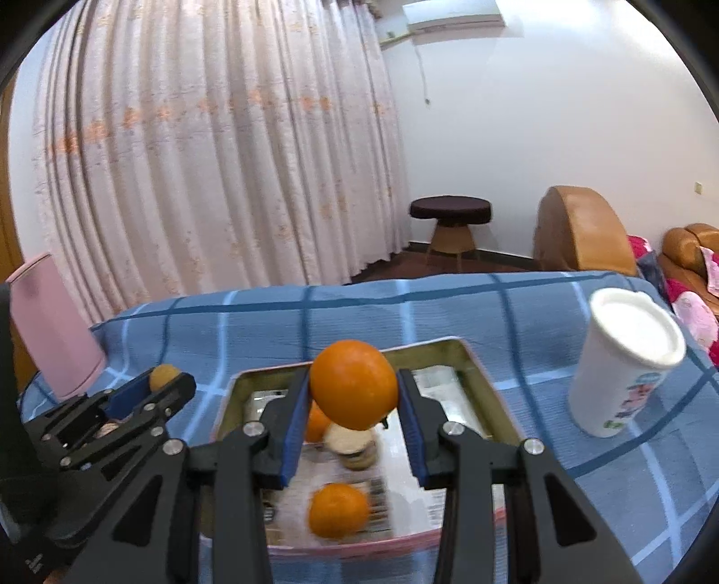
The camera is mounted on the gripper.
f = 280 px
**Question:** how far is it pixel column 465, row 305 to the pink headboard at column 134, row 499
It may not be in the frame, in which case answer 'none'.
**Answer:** none

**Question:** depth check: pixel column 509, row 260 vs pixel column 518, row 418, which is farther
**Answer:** Pixel column 509, row 260.

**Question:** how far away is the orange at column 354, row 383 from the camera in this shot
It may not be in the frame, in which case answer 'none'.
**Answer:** 103 millimetres.

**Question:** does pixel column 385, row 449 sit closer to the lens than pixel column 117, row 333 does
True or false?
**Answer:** True.

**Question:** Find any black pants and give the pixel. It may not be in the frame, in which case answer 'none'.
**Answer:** none

